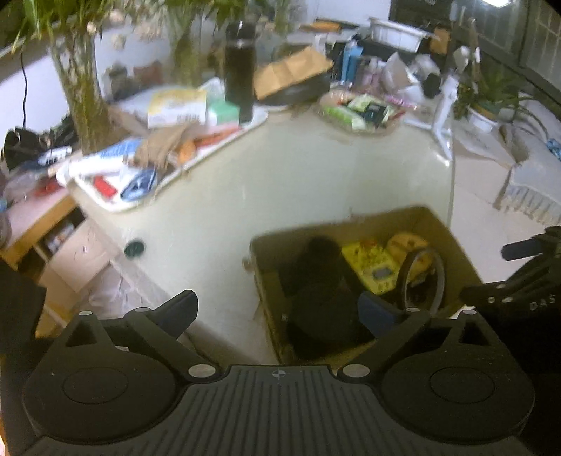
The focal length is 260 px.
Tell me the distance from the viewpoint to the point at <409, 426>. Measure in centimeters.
About 3.8 centimeters

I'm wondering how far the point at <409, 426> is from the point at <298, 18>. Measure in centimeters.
About 170.3 centimeters

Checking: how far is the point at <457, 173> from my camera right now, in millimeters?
About 1167 millimeters

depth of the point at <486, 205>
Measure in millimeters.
About 1152 millimeters

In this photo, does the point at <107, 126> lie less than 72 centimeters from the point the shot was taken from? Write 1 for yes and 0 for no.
1

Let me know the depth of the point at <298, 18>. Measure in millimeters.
About 1134 millimeters

